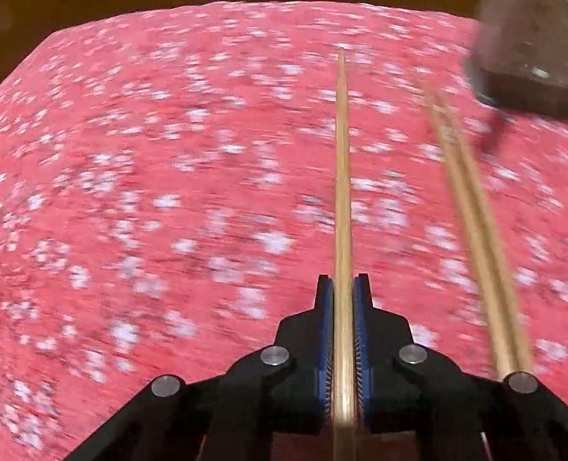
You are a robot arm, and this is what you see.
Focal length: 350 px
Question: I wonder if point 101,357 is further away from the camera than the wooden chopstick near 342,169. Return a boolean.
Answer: False

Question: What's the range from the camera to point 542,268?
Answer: 12.5 cm

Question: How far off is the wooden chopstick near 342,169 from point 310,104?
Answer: 5.8 cm

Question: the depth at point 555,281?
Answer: 12.1 cm

